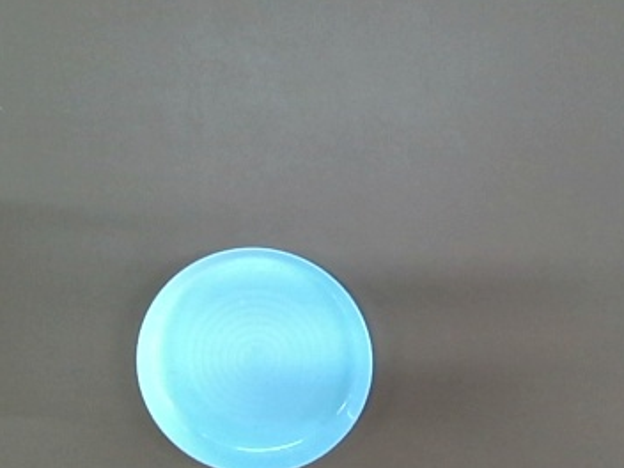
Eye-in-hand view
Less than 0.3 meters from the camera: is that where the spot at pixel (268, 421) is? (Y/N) N
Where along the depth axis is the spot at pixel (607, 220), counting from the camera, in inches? 21.1 inches
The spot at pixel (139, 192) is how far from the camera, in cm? 54.6 centimeters
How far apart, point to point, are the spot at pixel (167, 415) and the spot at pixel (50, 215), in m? 0.184 meters
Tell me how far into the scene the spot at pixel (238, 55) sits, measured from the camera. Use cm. 53.5 centimeters
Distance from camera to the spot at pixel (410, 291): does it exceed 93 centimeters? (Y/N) N
